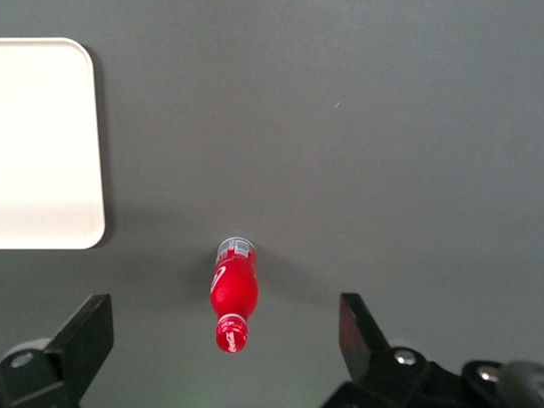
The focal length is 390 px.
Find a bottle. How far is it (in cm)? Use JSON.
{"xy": [233, 288], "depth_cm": 39.9}
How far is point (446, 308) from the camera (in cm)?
54.7
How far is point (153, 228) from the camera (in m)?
0.517
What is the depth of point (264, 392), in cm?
56.8
